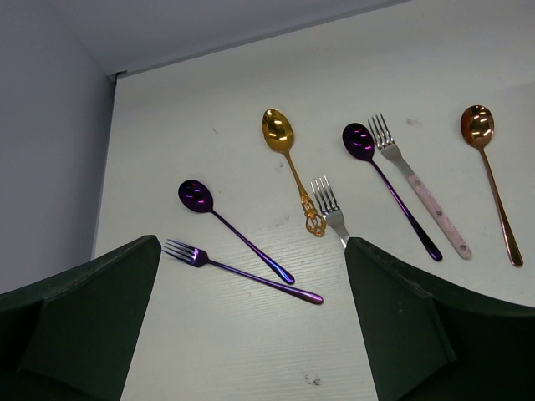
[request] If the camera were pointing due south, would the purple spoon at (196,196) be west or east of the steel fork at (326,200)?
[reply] East
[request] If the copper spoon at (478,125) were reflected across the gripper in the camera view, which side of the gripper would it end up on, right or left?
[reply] Left
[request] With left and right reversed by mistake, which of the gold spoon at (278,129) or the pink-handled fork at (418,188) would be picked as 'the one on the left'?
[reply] The pink-handled fork
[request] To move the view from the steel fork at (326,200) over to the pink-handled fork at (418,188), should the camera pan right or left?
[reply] Right
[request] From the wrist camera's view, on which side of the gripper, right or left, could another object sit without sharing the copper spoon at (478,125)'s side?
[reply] Left
